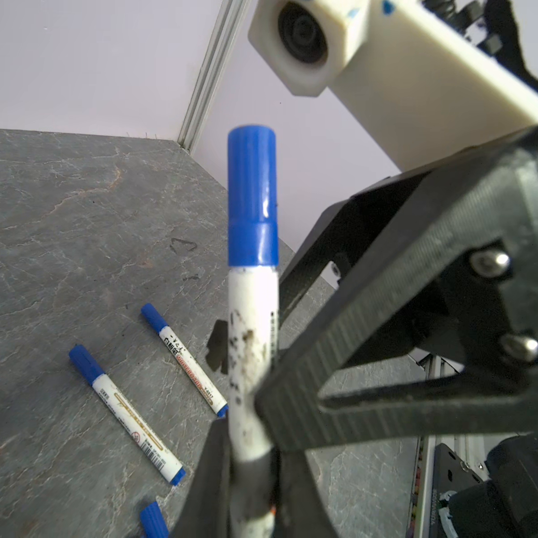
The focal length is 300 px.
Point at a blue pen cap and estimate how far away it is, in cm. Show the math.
Location: (253, 228)
Edge pixels: (228, 196), (276, 196)
Size in the image = 276 − 228 = 48 px
Real size ≈ 1.2 cm
Depth = focal length × real size ÷ size in the image = 300 × 1.2 ÷ 48 = 7.5 cm
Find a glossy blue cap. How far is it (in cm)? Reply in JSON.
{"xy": [157, 322], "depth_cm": 32.6}
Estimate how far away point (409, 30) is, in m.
0.083
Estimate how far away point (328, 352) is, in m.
0.071
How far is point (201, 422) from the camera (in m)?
0.285
